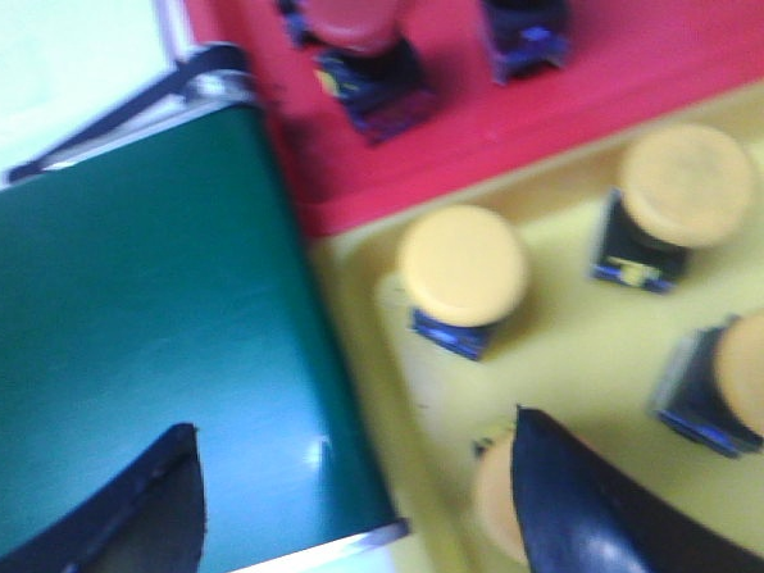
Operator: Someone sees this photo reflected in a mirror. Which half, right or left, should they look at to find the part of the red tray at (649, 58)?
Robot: left
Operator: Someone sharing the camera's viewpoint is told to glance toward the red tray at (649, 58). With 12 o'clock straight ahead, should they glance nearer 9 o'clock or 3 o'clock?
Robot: 3 o'clock
